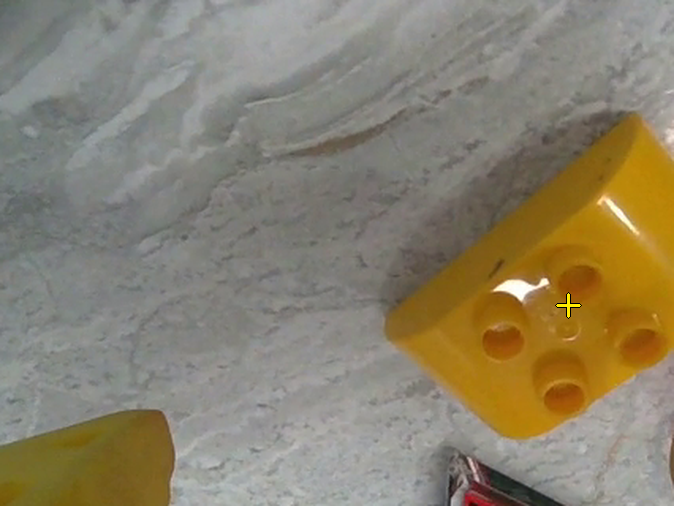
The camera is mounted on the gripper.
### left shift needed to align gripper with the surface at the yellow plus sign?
Nope.

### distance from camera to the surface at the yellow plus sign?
104 mm.

